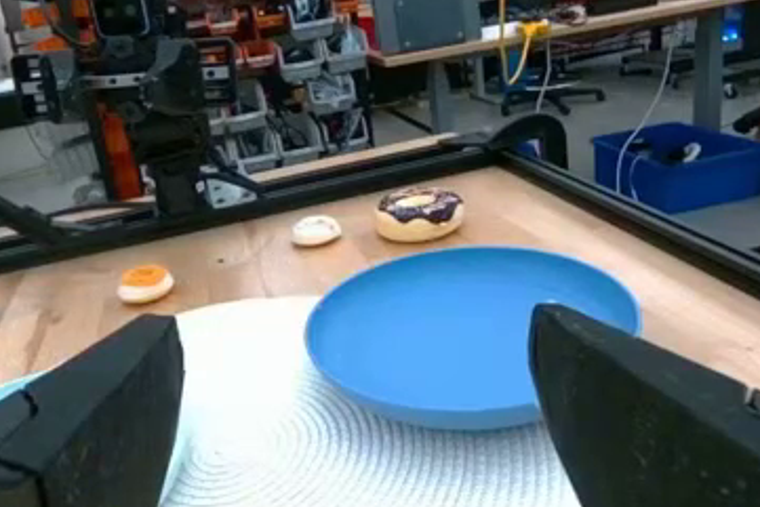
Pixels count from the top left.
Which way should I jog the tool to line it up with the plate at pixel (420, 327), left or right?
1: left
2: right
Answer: 2
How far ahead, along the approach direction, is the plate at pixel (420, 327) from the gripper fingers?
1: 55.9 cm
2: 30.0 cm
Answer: 2
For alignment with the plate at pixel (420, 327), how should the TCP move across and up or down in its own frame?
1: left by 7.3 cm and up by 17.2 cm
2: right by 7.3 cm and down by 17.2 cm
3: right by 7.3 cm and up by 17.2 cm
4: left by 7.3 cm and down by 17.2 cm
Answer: 2
